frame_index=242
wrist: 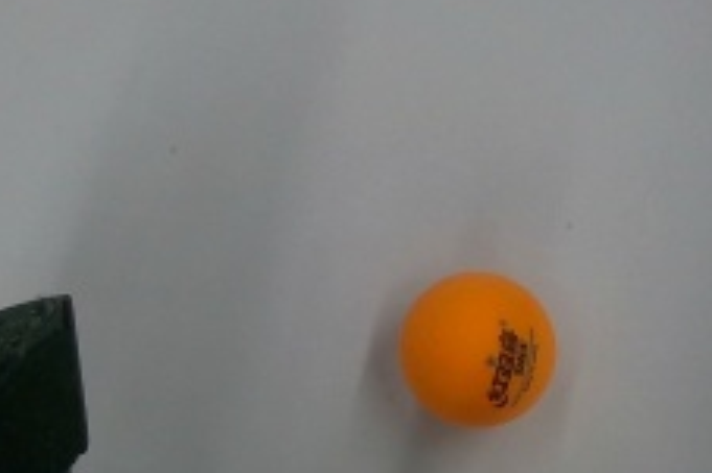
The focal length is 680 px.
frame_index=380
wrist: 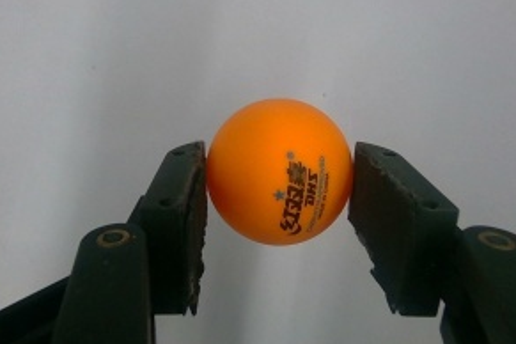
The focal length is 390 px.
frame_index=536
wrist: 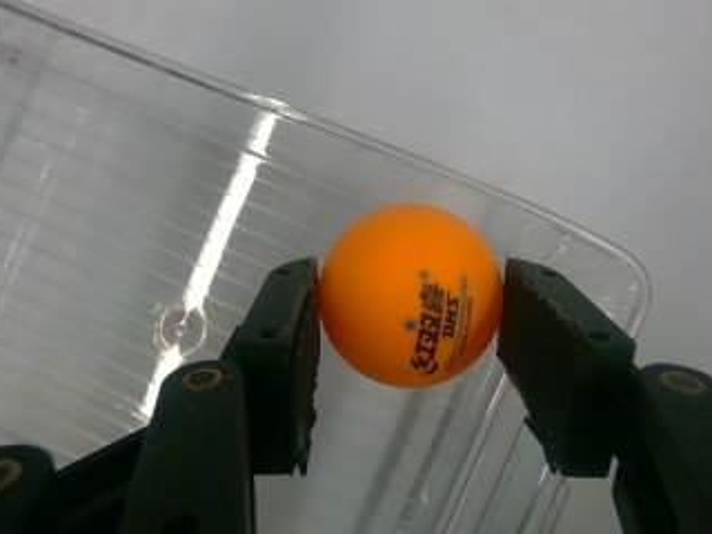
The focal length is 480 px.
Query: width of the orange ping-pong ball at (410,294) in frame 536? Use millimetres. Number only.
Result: 32
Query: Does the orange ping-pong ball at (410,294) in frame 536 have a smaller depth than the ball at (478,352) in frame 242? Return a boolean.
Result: true
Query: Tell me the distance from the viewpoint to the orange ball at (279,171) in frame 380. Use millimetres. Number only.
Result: 77
